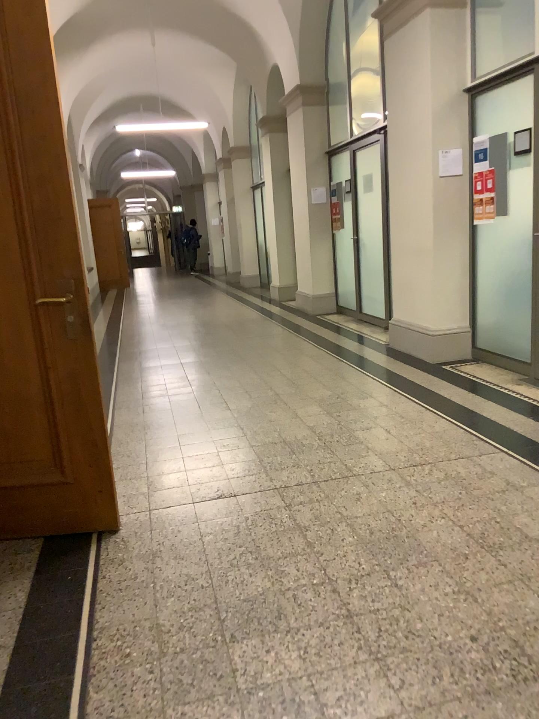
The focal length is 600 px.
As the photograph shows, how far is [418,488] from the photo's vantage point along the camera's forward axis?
2.75 meters

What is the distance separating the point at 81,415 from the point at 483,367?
3.32 metres

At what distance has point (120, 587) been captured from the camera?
2137 mm

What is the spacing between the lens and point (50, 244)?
7.45 ft

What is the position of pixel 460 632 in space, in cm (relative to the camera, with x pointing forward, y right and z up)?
(178, 57, -84)

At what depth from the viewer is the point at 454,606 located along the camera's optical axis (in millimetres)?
1898

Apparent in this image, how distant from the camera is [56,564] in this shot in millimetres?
2312

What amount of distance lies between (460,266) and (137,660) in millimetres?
4113

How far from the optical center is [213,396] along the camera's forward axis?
4.49 m

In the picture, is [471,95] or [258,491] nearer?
[258,491]

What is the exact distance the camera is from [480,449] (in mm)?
3150

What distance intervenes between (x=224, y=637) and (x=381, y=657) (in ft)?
1.56

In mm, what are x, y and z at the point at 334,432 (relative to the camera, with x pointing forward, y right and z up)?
(3596, 397, -489)

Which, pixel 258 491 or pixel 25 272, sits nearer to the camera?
pixel 25 272

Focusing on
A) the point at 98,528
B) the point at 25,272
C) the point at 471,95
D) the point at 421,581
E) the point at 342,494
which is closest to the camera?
the point at 421,581

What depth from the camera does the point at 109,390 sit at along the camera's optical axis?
4.71 m

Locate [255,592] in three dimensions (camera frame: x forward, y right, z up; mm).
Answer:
(2043, -44, -827)

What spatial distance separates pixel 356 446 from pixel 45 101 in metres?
2.28

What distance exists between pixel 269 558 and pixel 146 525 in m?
0.63

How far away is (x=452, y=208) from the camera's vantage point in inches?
194

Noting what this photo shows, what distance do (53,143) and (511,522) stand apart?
7.51 ft

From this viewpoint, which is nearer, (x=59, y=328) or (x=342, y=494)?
(x=59, y=328)

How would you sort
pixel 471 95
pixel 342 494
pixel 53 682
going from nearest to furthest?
1. pixel 53 682
2. pixel 342 494
3. pixel 471 95
